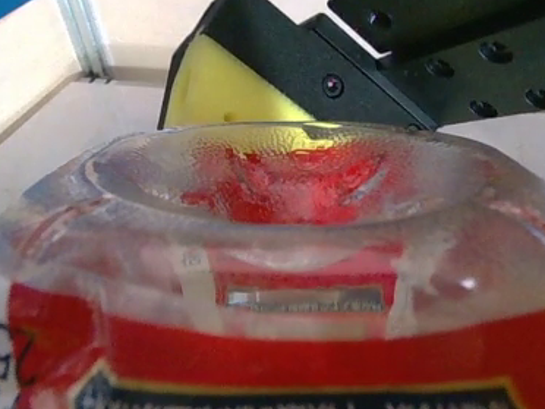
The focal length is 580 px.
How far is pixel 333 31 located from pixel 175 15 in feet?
2.44

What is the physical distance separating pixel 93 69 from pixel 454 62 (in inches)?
34.49

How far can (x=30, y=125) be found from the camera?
781 millimetres

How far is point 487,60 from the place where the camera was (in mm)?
114

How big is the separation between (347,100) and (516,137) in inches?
21.73

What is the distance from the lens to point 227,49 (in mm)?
121

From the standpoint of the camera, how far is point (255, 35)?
0.406ft

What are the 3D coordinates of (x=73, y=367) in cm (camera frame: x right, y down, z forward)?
(-1.4, 1.2, 4.2)

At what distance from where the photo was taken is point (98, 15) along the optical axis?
0.87 metres

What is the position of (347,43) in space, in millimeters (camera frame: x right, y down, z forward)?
(18, -39, 135)

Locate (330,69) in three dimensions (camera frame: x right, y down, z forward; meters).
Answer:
(0.014, -0.032, 0.133)

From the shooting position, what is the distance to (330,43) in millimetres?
133

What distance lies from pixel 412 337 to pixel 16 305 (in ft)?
0.10

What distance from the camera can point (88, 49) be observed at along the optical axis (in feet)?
2.92

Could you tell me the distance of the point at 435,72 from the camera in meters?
0.13

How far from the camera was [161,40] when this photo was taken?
85.9cm

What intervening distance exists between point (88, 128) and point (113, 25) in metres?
0.21
